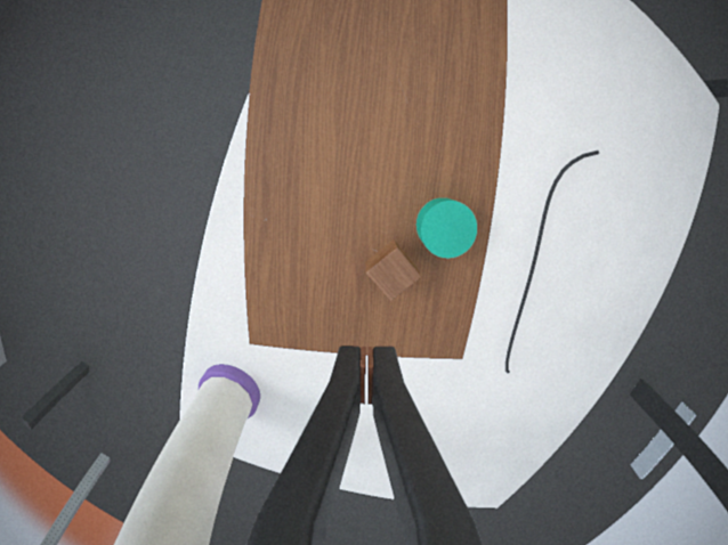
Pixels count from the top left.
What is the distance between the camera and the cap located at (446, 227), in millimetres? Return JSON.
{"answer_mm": 309}
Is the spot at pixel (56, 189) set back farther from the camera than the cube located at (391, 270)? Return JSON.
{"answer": true}
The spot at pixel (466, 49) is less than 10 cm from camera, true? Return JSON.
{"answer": false}
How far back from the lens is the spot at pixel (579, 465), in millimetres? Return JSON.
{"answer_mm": 1803}
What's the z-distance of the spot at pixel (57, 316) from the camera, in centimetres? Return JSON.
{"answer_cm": 137.6}
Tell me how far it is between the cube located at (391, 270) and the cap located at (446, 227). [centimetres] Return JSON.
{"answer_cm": 6.9}
